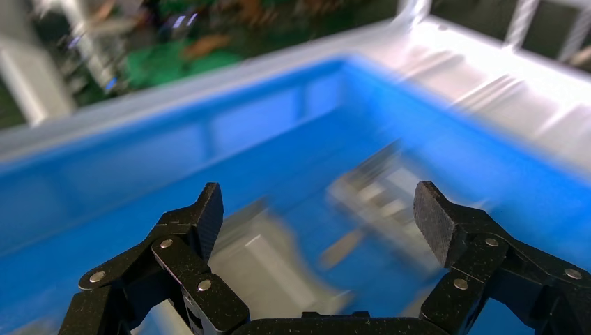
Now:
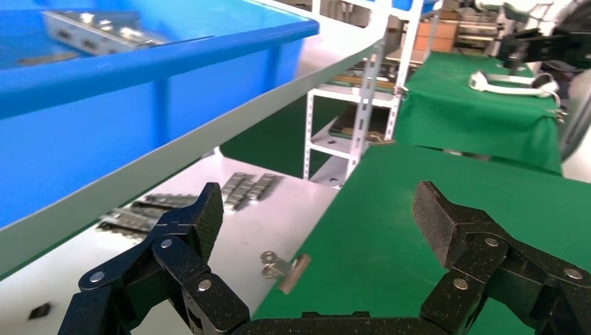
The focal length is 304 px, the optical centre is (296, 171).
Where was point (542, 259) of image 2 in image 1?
on the gripper
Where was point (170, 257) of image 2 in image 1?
on the gripper
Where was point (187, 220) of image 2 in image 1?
on the gripper
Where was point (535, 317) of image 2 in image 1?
on the gripper
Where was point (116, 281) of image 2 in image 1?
on the gripper
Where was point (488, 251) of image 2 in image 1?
on the gripper
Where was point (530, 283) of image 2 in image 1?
on the gripper
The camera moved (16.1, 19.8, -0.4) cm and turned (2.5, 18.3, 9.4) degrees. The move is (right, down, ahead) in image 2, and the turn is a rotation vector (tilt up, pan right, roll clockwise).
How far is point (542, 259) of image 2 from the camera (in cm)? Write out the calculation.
Match in image 1: it moves with the camera, so can't triangulate
Estimated depth: about 9.8 cm
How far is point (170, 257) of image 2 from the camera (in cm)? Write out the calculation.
Match in image 1: it moves with the camera, so can't triangulate
Estimated depth: about 10.0 cm
